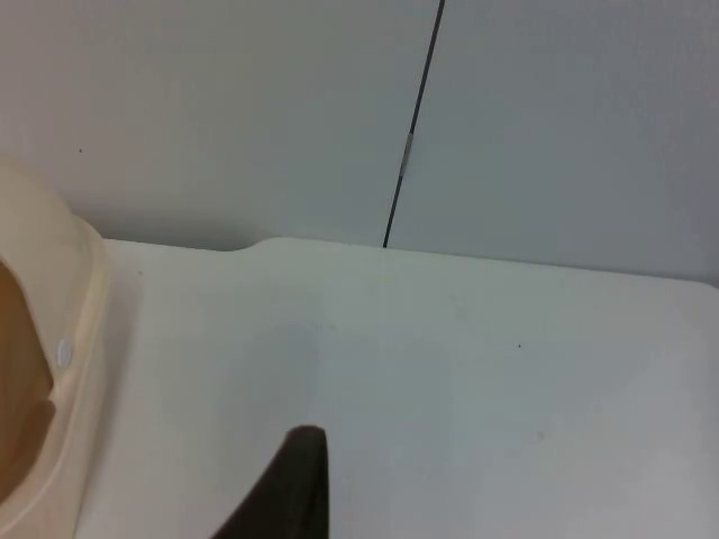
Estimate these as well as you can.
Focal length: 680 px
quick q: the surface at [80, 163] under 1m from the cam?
yes
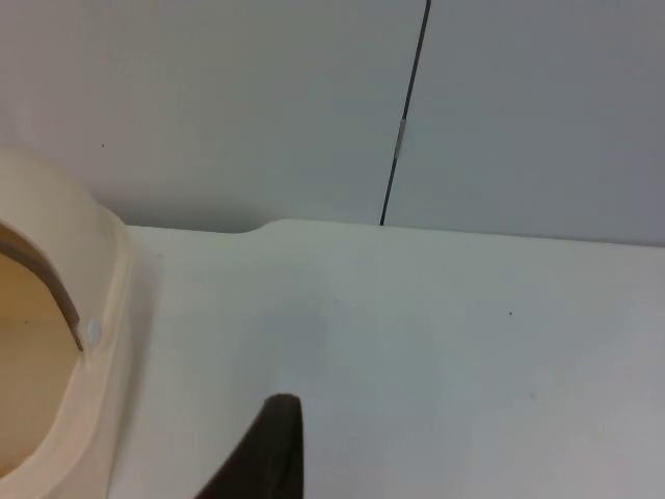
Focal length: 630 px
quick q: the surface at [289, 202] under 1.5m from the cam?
yes
